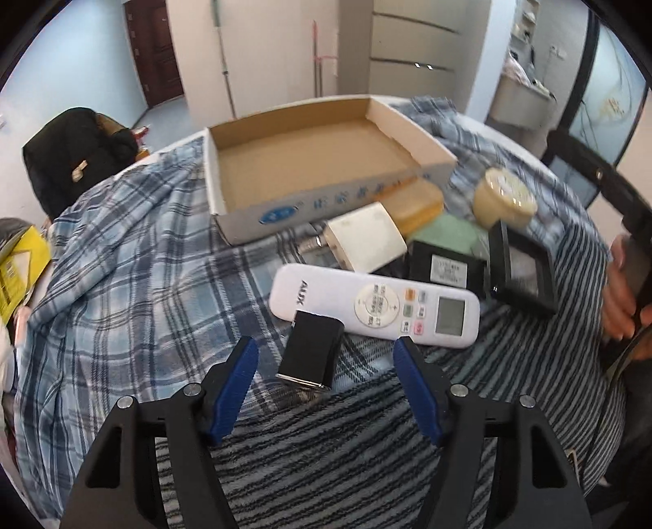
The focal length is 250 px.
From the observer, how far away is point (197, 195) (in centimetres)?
24.7

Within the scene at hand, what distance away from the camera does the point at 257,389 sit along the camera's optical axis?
142mm

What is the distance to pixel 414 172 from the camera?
0.681 feet

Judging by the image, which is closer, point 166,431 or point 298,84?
point 166,431

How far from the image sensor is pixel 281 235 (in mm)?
200

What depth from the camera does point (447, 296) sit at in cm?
15.8

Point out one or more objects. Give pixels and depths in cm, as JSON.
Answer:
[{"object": "black labelled box", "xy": [446, 267], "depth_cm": 16.9}, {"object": "white adapter", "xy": [367, 238], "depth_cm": 18.0}, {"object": "orange case", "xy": [416, 204], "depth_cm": 19.2}, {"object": "small black block", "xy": [312, 352], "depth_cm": 13.1}, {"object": "open cardboard box", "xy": [322, 163], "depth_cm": 26.5}, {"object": "white remote control", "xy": [375, 305], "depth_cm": 16.0}]

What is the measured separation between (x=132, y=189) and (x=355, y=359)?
1.080 feet

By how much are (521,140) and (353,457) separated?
9.646ft

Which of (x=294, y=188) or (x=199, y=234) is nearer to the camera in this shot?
(x=199, y=234)

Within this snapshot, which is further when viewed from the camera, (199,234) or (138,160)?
(138,160)

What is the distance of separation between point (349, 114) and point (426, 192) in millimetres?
208

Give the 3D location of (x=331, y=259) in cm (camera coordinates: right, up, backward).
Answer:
(0.5, 1.2, -20.0)

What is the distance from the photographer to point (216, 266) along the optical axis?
0.597ft

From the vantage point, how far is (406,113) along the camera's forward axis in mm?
324

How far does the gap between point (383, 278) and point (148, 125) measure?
361.1 centimetres

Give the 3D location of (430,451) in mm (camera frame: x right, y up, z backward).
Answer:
(53, -90, -96)

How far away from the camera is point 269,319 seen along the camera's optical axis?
6.77 inches
